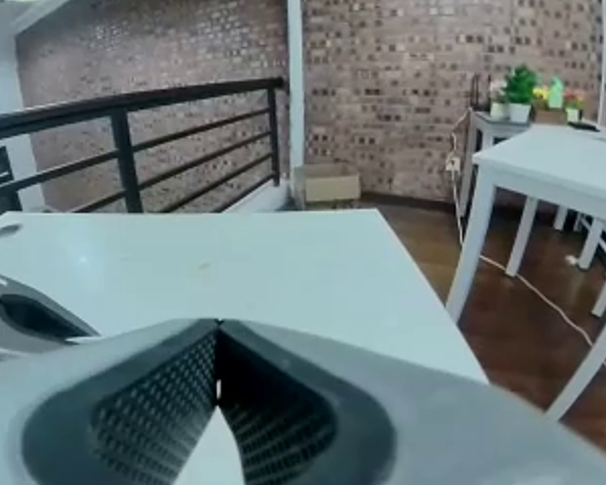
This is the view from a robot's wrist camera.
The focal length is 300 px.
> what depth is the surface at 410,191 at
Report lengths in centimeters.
Maybe 229.7 centimeters.
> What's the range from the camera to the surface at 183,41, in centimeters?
I'd estimate 223.9 centimeters.
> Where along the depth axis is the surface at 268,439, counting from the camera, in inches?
3.9 inches.
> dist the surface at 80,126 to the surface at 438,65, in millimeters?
~4313 millimeters
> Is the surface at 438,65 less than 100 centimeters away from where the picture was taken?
No.
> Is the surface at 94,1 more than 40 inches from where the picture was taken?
Yes.
